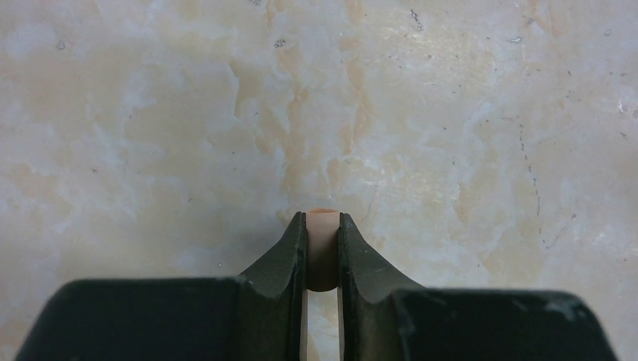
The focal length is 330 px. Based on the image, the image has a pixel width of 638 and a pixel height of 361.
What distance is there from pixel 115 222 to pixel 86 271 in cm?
3.1

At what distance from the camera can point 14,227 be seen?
169 mm

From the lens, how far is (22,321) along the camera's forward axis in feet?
0.569

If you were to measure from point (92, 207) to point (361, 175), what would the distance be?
0.141m

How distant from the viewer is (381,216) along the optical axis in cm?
17.0

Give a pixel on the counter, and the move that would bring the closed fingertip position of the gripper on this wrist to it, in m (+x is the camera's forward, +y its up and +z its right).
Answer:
[451,113], offset (0.016, 0.054, 0.065)

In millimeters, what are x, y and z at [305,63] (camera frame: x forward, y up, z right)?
(162, 58, -9)

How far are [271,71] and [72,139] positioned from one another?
0.354 feet

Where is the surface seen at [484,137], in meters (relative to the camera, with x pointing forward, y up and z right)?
(0.167, 0.022, 0.082)

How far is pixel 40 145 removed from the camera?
16.5cm

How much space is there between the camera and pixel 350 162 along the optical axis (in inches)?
6.59

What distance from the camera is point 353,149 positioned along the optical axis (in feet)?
0.547

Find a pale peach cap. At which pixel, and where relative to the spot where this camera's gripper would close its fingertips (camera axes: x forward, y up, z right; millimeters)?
(322, 256), offset (-27, -9, -1)

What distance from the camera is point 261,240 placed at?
17.1cm

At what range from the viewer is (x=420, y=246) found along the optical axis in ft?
0.564

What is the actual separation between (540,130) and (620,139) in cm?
4.3
